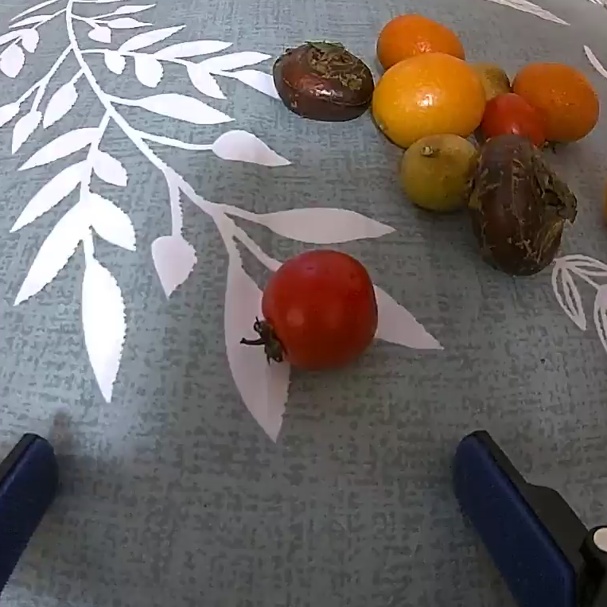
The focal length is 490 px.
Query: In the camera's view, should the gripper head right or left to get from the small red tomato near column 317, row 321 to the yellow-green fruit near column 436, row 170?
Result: Right.
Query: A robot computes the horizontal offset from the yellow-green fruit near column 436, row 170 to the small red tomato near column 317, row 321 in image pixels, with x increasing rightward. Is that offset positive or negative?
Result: Negative.
